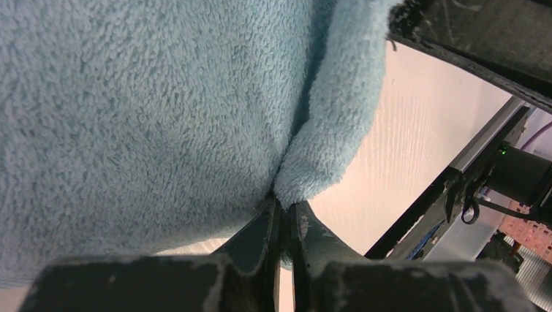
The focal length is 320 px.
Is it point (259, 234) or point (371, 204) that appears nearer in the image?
point (259, 234)

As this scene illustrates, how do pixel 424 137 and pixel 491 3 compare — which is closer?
pixel 491 3

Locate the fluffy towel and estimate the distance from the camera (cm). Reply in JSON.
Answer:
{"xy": [143, 104], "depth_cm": 9.1}

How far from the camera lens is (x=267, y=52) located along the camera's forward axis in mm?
110

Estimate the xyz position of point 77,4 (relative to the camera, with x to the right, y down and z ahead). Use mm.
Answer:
(-45, -34, 73)

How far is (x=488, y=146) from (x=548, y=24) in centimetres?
37.2

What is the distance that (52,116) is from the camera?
0.079 meters

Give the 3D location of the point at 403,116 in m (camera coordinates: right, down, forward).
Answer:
(0.087, -0.027, 0.212)

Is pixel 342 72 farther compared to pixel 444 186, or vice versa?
pixel 444 186

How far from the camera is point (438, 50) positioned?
0.310 feet

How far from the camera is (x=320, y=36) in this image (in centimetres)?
12.0

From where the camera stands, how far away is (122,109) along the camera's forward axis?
0.289 ft

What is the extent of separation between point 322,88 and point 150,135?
63mm

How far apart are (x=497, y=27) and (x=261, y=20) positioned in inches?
2.77

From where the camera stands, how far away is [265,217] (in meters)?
0.104

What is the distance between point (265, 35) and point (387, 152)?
0.145 m

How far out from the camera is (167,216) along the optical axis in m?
0.113

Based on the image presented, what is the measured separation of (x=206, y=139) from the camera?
0.109m
